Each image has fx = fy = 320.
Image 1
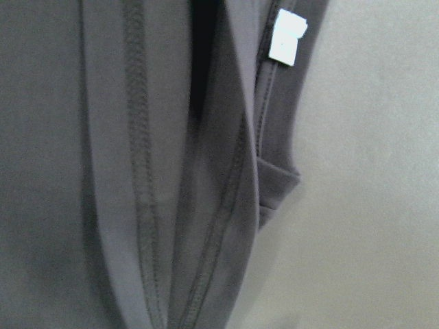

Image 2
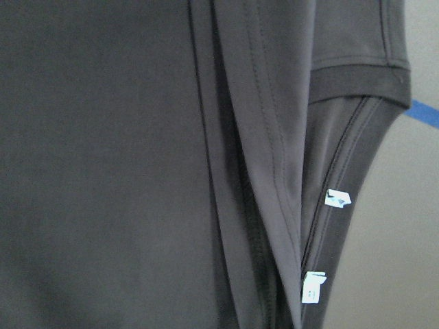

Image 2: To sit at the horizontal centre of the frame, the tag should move left.
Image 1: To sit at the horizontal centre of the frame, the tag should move left.
